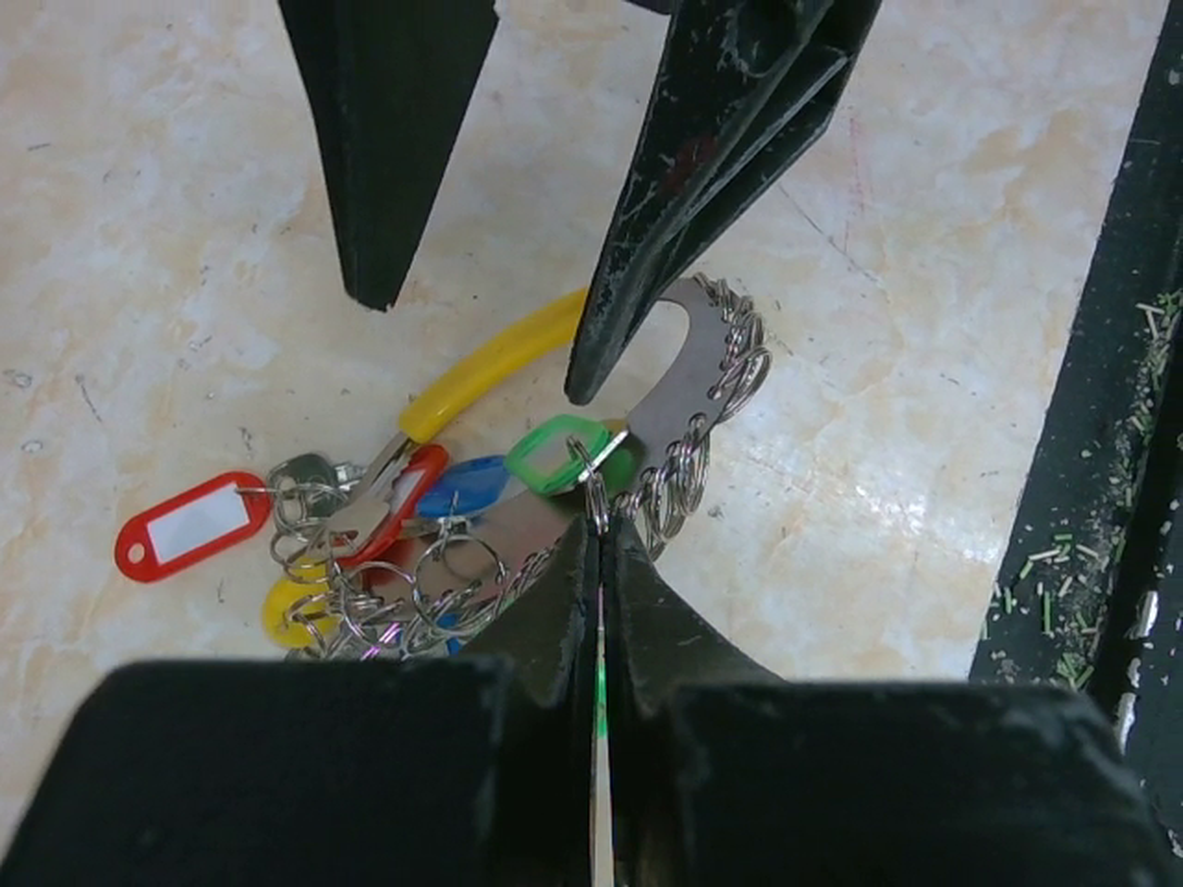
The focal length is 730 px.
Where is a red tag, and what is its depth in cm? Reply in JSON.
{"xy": [170, 536], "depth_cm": 21.9}
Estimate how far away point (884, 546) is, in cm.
21.9
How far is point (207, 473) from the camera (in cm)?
22.5
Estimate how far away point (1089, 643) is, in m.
0.226
